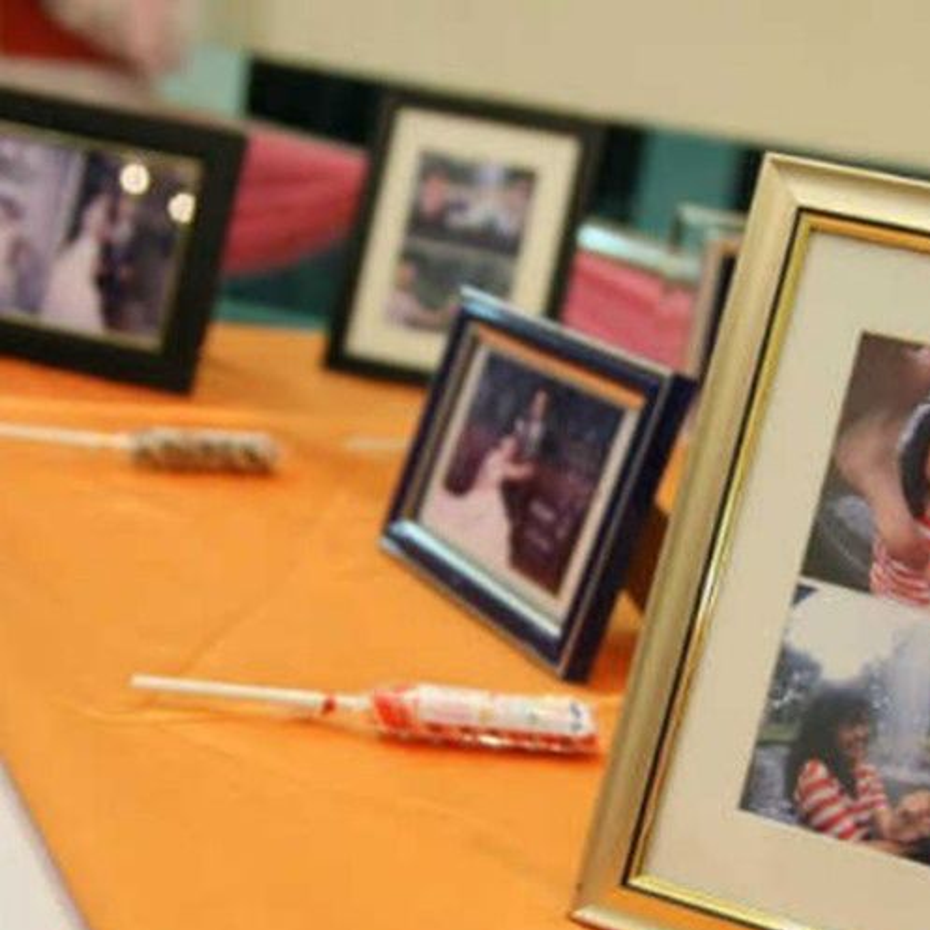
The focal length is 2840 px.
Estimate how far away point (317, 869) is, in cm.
81.9
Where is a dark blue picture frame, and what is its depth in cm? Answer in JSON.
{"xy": [620, 494], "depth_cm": 101.1}
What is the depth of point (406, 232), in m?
1.486
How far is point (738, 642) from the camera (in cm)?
82.5
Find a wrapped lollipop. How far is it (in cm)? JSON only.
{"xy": [420, 713], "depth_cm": 92.0}
